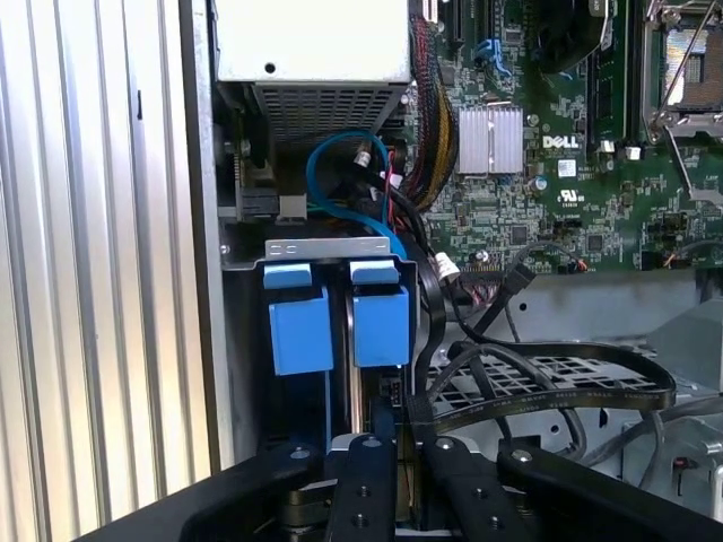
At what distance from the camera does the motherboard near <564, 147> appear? 30.4 cm
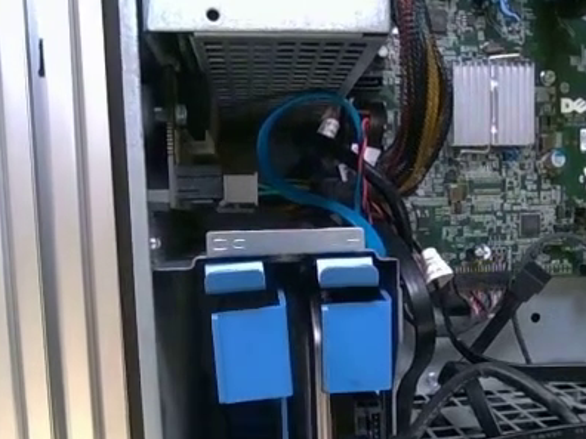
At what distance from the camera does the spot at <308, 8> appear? 15.4 cm
